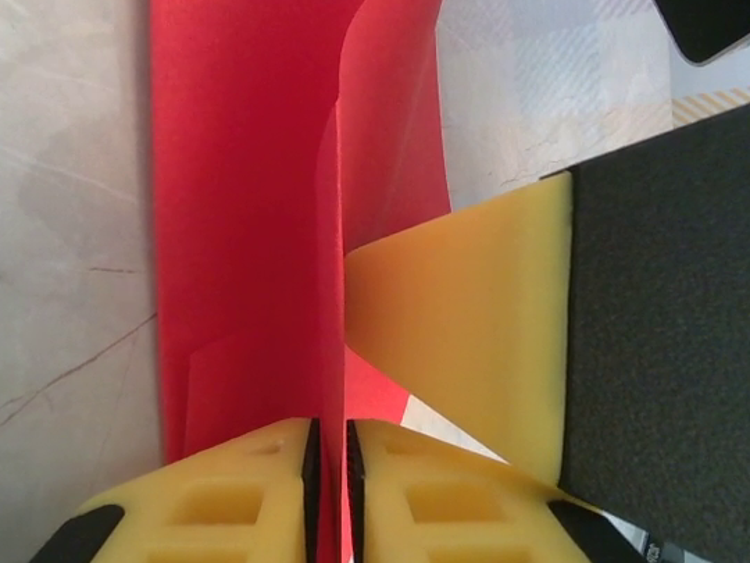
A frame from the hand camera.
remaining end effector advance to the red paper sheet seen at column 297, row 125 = 3.3 cm.
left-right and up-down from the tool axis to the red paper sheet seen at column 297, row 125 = Left: 0.6 cm, then up: 4.7 cm.
